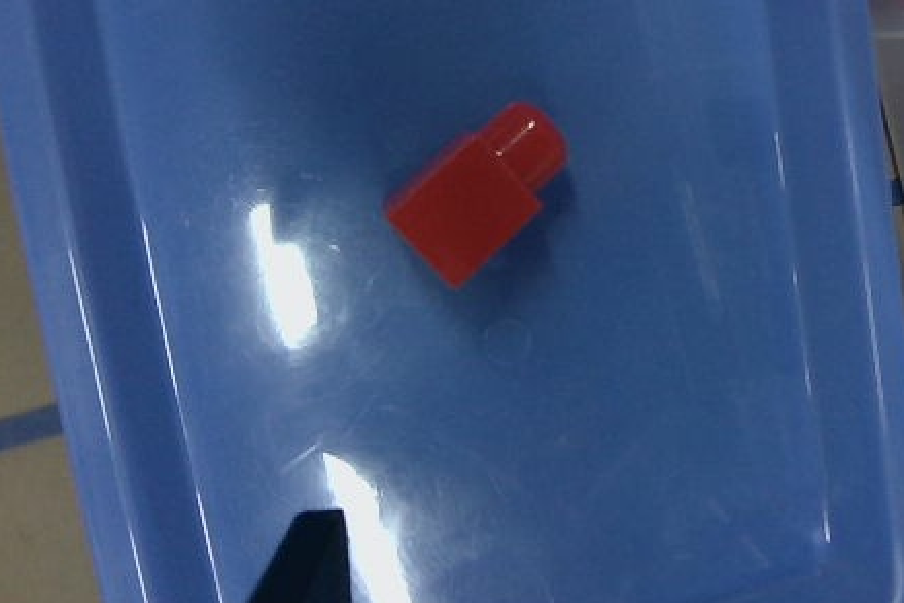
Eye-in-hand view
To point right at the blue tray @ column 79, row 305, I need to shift 0.142 m to the left and 0.015 m up.
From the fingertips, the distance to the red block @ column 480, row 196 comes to 0.137 m.
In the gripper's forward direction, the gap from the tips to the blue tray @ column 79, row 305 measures 0.098 m.
